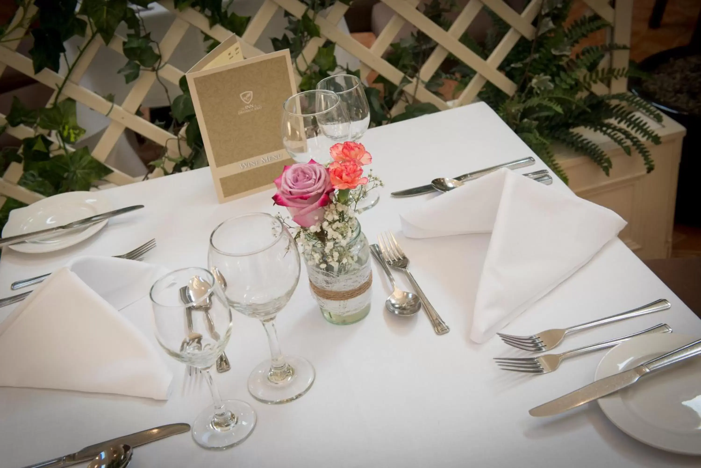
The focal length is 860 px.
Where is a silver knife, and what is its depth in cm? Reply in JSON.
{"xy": [467, 176], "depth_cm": 113.5}
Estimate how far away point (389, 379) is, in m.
0.869
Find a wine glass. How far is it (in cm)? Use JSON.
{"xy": [261, 294], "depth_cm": 83.6}
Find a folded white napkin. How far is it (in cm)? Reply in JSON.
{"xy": [516, 239], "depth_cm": 95.6}
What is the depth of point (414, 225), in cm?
102.1
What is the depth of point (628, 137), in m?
1.540
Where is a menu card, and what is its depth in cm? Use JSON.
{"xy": [242, 116], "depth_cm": 111.3}
